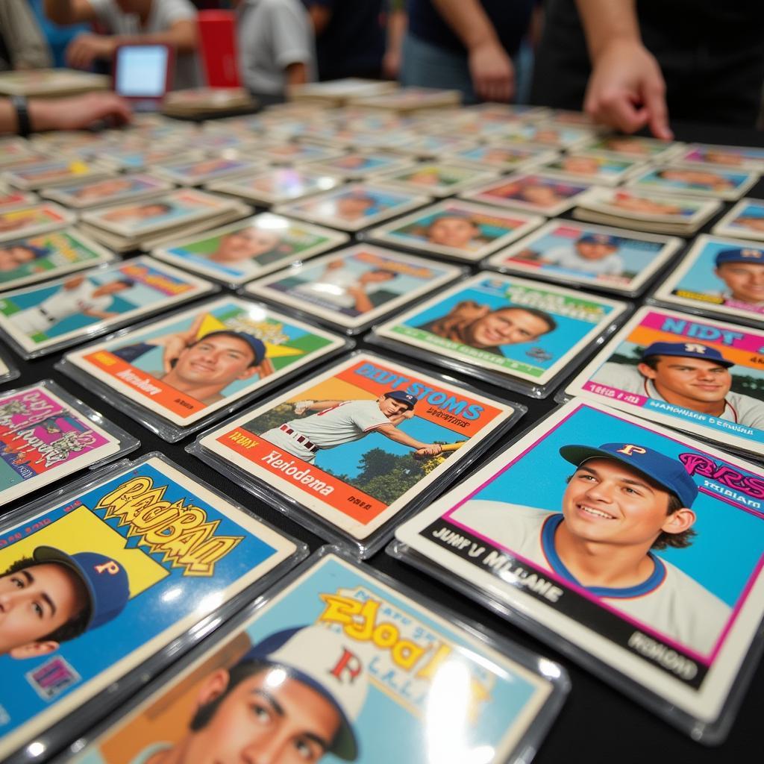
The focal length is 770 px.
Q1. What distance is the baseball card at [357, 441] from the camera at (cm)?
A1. It's 25.1 cm away.

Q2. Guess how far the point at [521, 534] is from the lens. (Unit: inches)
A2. I'd say 8.4 in.

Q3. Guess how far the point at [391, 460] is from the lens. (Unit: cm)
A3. It's roughly 24.2 cm from the lens.

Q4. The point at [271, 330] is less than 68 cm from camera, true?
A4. Yep

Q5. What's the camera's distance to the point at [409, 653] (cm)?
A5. It's roughly 18.9 cm from the lens.

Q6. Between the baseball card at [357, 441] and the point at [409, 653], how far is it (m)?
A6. Approximately 0.080 m.

